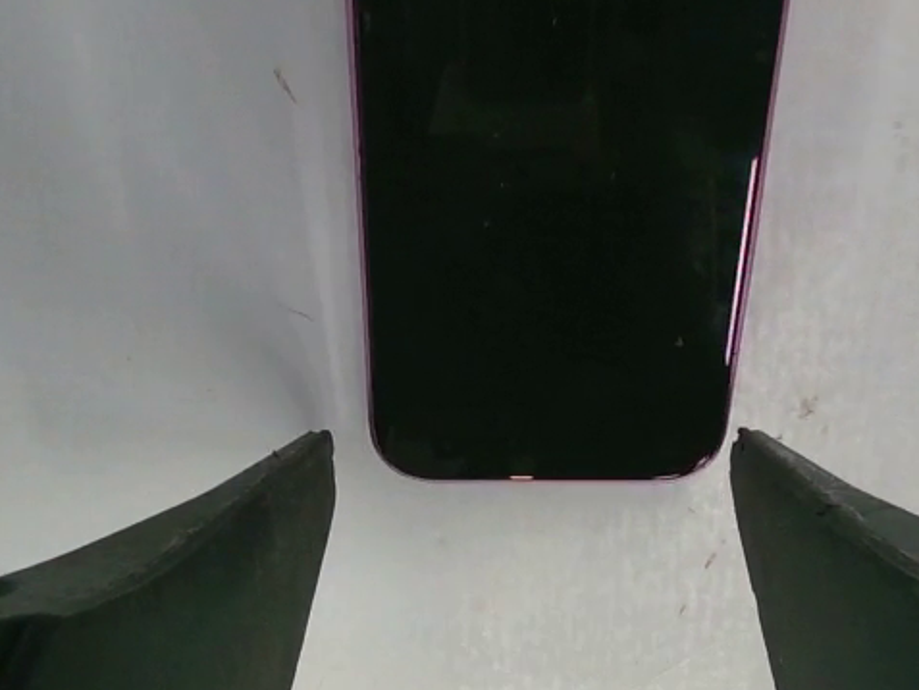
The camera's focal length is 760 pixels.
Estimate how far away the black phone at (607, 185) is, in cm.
13.7
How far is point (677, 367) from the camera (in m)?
0.15
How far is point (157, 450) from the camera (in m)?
0.15
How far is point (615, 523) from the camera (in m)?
0.17
